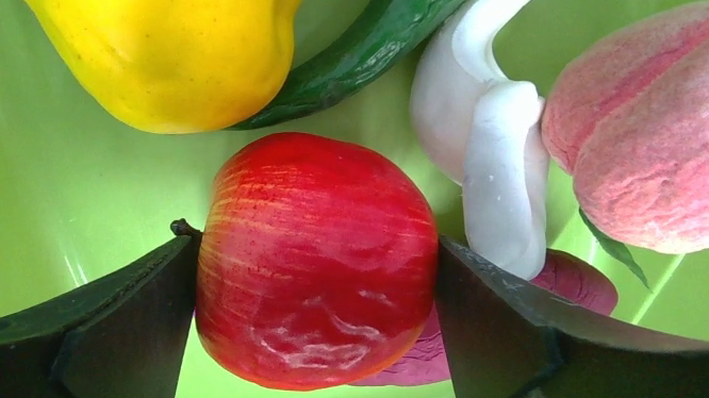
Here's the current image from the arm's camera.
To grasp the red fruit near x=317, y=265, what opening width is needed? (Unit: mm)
62 millimetres.
